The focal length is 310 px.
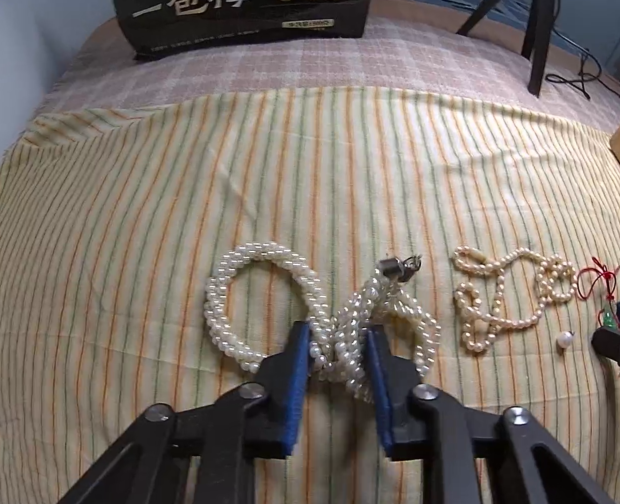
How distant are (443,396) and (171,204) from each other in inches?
5.75

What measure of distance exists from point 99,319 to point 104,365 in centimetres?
2.2

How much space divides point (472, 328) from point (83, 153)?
0.259 metres

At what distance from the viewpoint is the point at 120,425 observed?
0.100 metres

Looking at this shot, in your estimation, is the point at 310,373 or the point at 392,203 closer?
the point at 310,373

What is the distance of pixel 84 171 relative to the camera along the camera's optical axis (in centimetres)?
15.9

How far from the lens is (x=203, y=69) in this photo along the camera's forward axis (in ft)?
0.690

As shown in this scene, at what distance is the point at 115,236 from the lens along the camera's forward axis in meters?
0.138

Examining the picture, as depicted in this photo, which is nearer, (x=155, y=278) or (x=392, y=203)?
(x=155, y=278)

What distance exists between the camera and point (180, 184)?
15.3 cm

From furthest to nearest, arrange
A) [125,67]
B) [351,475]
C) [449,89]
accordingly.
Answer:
[125,67] > [449,89] > [351,475]

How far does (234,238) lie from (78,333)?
0.094 metres

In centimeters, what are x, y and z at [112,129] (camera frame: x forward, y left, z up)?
(17.5, 14.3, 8.7)

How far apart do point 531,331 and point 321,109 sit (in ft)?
0.577

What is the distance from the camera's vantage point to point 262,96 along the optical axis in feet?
0.600

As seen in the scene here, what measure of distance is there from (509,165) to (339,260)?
134 millimetres

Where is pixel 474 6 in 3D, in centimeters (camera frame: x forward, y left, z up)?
(39.8, -31.0, 49.1)

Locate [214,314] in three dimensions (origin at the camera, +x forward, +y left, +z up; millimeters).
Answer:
(119, 39, -25)

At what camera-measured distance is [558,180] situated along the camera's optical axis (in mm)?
162

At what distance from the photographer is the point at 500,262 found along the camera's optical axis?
133 mm

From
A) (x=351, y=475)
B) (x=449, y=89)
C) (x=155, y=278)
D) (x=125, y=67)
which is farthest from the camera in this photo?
(x=125, y=67)

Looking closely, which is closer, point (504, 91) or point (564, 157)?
point (564, 157)

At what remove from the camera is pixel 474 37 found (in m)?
0.272
